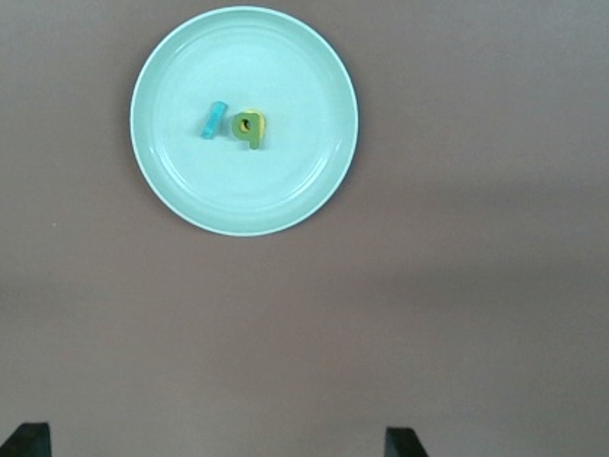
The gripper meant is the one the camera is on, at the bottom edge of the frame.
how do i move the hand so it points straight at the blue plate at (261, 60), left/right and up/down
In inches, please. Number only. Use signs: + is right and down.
(0.6, -6.7)
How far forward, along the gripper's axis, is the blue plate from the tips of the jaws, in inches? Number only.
14.0
